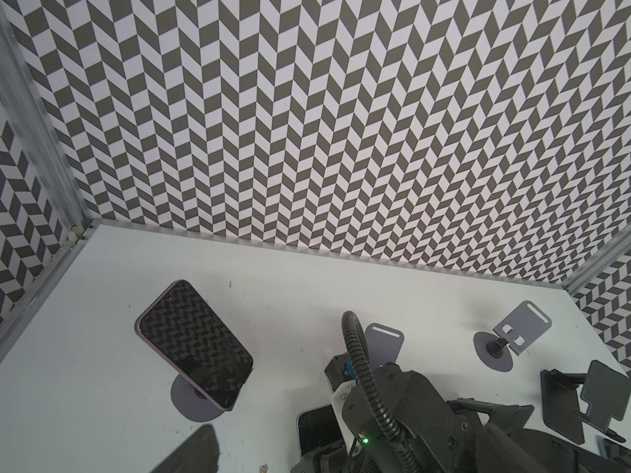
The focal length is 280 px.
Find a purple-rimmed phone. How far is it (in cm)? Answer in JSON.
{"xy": [195, 342], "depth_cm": 31.9}
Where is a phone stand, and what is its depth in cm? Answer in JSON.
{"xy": [384, 343], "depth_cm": 41.7}
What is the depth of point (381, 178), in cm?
55.2
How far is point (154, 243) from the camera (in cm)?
53.3
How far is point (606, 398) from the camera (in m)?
0.457
